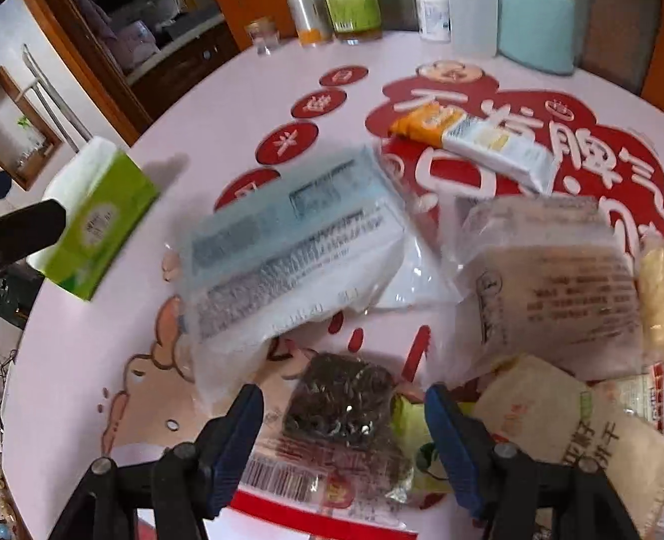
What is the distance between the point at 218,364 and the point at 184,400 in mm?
60

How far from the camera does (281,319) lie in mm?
123

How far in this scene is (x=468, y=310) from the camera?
117 millimetres

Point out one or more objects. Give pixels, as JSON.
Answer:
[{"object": "recessed wall niche", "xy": [7, 124]}]

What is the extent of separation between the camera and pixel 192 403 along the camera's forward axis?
0.156 meters

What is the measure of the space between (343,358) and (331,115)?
22.8 centimetres

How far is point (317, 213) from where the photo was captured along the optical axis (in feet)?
0.505

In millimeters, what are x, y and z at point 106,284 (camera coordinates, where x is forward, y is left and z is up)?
(231, 212, -6)

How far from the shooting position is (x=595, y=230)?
105mm

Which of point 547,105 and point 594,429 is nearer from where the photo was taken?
point 594,429

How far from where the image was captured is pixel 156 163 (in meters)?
0.314

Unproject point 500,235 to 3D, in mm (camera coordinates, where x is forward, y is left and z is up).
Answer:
(118, -72, 17)

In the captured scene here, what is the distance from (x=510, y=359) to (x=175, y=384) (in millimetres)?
185

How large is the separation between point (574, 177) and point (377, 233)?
0.182 meters

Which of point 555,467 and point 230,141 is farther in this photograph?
point 230,141

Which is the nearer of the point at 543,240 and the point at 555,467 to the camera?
the point at 555,467

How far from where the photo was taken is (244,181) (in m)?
0.240

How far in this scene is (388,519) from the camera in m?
0.089
